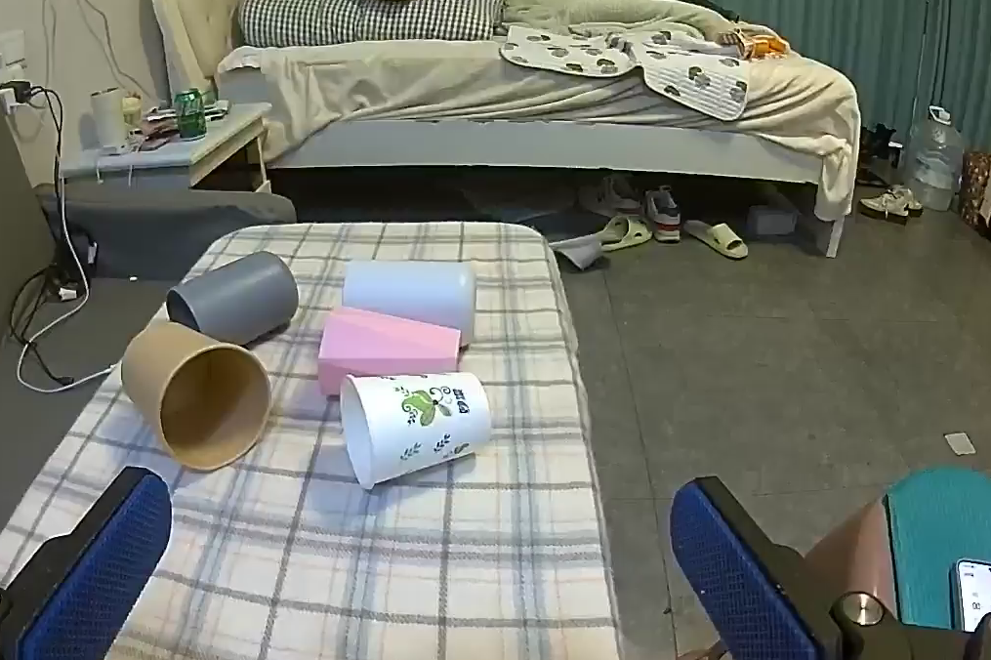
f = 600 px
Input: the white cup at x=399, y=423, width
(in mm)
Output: About 58 mm.
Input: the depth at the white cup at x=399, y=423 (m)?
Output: It's 0.35 m away.
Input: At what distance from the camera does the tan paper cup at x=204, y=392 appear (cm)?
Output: About 45 cm from the camera.
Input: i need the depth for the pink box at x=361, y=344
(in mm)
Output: That's 421 mm.
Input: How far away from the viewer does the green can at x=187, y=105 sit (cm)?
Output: The depth is 125 cm.
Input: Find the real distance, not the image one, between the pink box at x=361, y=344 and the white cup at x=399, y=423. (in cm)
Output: They're about 9 cm apart.
